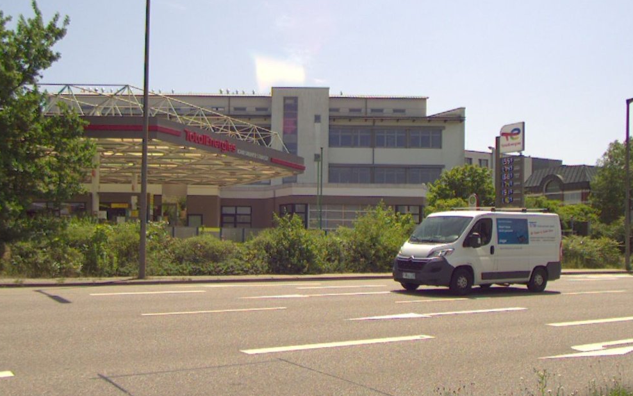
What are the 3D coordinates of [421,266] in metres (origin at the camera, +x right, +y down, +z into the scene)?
(2.76, 1.75, 16.92)

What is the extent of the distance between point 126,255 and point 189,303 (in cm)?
966

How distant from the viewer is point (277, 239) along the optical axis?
77.1 ft

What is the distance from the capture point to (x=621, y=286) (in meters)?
18.8

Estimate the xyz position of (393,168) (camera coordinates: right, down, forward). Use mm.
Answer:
(8129, -3042, 69314)

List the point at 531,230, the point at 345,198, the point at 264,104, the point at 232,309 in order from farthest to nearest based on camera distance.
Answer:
the point at 264,104 > the point at 345,198 > the point at 531,230 > the point at 232,309

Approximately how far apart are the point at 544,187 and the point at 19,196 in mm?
72456

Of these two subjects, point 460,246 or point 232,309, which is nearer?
point 232,309

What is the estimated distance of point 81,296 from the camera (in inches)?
486

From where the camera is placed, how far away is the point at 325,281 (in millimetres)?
17994

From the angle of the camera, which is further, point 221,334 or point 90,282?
point 90,282

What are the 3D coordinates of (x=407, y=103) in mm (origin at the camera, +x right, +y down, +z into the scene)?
(10429, -10572, 75157)

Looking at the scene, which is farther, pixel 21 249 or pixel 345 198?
pixel 345 198

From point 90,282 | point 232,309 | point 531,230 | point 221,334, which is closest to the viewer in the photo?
point 221,334

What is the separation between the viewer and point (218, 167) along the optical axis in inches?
1550

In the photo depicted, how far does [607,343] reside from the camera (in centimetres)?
890

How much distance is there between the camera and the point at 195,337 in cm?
819

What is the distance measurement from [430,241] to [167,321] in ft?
30.4

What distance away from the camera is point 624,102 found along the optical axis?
1375 inches

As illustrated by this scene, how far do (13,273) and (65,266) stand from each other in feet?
5.91

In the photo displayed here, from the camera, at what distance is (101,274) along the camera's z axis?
18.2m

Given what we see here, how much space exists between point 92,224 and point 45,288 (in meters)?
6.49

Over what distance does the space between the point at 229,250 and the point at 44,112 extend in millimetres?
9844
